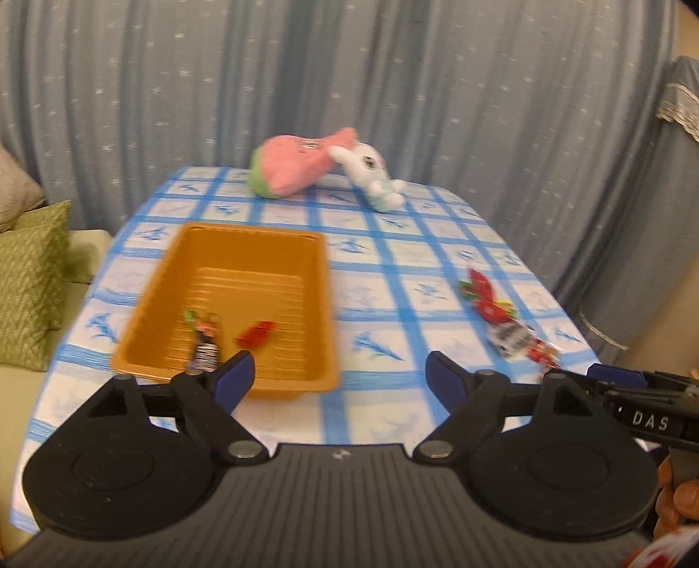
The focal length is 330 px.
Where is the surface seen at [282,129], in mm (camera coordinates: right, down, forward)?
(-166, -425, 867)

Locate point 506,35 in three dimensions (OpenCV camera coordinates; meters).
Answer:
(0.500, -0.726, 0.686)

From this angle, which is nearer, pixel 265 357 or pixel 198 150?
pixel 265 357

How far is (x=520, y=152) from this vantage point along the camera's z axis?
95.5 cm

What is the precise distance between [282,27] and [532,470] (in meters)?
0.923

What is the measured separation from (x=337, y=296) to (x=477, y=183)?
2.551ft

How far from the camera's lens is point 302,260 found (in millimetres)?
475

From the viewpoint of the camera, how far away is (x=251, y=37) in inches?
25.41

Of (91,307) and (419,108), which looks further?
(419,108)

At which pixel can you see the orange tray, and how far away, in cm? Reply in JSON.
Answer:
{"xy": [245, 245], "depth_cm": 45.5}

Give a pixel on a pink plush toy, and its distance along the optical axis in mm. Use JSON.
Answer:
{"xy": [293, 171], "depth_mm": 620}

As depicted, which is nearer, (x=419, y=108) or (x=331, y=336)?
(x=331, y=336)

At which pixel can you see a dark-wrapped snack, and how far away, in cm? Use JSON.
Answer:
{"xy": [205, 350], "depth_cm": 32.2}

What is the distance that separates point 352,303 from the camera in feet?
1.502

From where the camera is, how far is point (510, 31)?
2.209 feet

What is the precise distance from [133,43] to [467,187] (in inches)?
44.41

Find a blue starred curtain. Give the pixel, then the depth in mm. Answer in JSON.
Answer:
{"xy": [350, 88], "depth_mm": 727}

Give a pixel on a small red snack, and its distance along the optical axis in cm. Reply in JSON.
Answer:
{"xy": [256, 334], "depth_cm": 36.1}

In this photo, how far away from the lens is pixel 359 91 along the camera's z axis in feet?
2.425

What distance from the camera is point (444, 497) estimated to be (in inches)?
1.81

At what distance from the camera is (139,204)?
0.874 m

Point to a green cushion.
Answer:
[31,284]

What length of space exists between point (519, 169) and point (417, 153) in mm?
439
